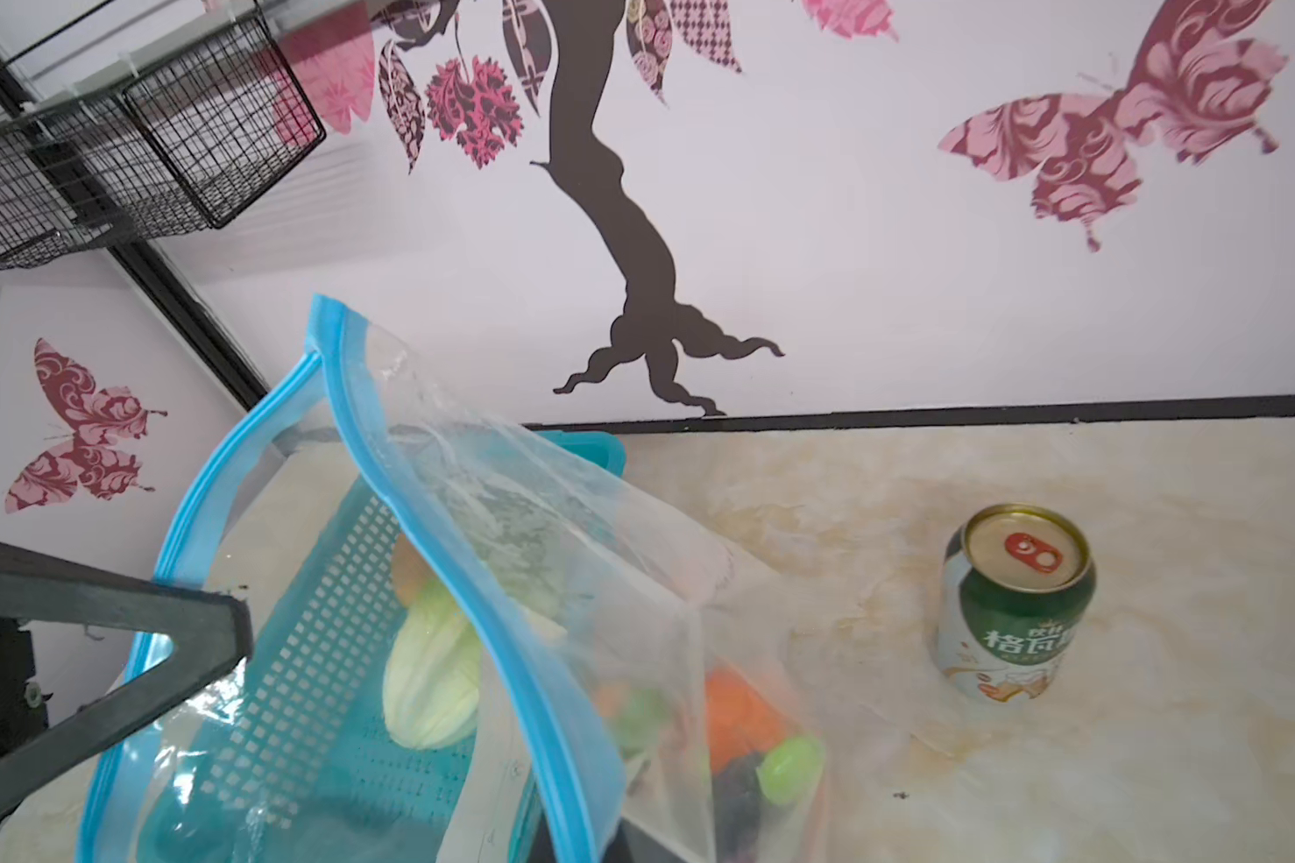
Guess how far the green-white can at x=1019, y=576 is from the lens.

29.6 cm

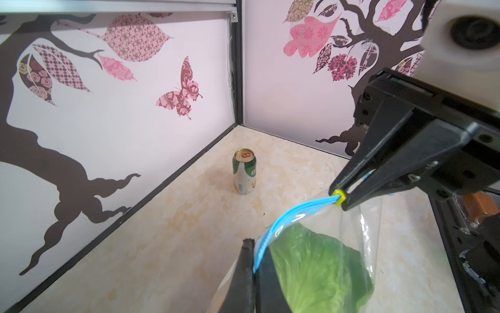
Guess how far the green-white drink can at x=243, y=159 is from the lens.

45.3 cm

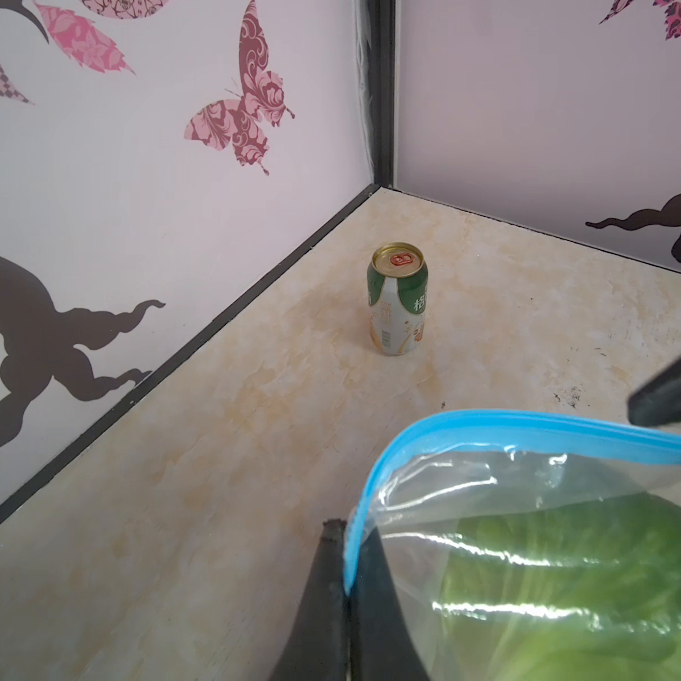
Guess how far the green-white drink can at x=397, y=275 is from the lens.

38.3 cm

